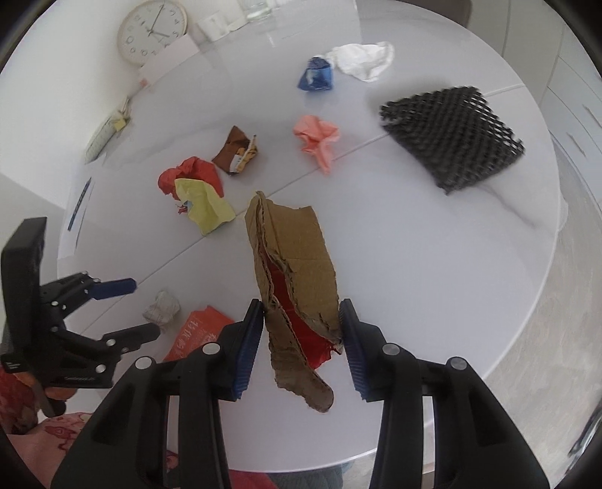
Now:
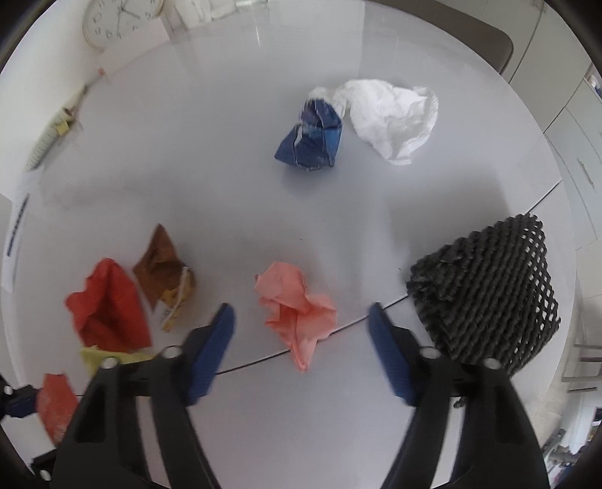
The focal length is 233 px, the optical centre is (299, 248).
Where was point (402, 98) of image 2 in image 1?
[370, 51]
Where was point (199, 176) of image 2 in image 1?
[254, 109]
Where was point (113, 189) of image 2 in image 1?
[188, 133]
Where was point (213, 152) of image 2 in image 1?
[260, 98]
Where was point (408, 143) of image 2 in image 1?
[374, 70]
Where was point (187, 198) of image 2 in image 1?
[248, 119]
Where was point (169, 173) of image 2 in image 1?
[233, 112]
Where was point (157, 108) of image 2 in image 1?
[211, 88]
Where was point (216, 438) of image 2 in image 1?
hidden
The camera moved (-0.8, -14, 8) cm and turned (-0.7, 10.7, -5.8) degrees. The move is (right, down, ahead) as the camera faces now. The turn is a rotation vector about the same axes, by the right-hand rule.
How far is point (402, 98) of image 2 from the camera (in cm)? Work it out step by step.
In image 1: (370, 51)
Lens distortion: too large to triangulate
Estimated depth ≈ 16.0 cm
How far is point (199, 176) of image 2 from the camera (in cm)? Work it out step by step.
In image 1: (254, 109)
Lens distortion: too large to triangulate
Estimated depth ≈ 17.1 cm
